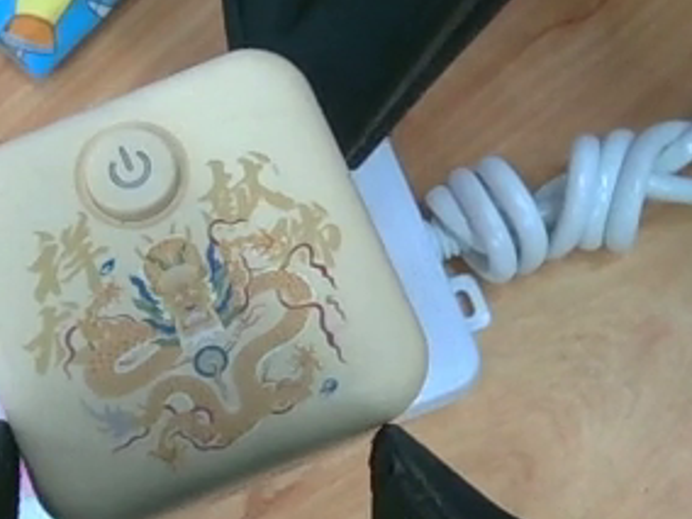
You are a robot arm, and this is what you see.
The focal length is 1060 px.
Need depth of the surface at (642, 47) from the camera.
=> Close to 30 cm.
Now find how far the surface at (30, 347) is from the surface at (642, 47).
=> 22 cm
What's the distance to the surface at (534, 218) from the camera position?
=> About 26 cm from the camera.
Compare the depth of the surface at (449, 364) and the surface at (227, 374); which is closer to the camera?
=> Going with the surface at (227, 374).
Range to the surface at (30, 347)?
=> 13 cm from the camera.
If I'm looking through this camera, how far away is the surface at (466, 420)?
=> It's 28 cm away.
What is the distance between the camera and the surface at (661, 149)?
=> Its depth is about 27 cm.
